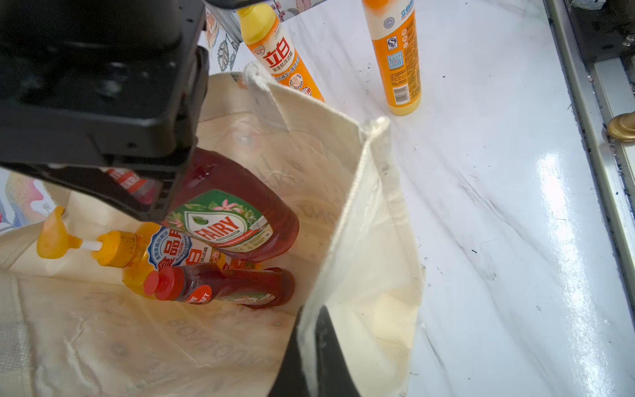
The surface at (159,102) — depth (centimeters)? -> 7.1 centimeters
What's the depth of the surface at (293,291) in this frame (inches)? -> 13.2 inches
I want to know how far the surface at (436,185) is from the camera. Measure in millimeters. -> 317 millimeters
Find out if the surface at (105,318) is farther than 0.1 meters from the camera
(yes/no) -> yes
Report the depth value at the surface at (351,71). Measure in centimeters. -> 46.5 centimeters
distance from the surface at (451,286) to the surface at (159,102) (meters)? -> 0.324 meters
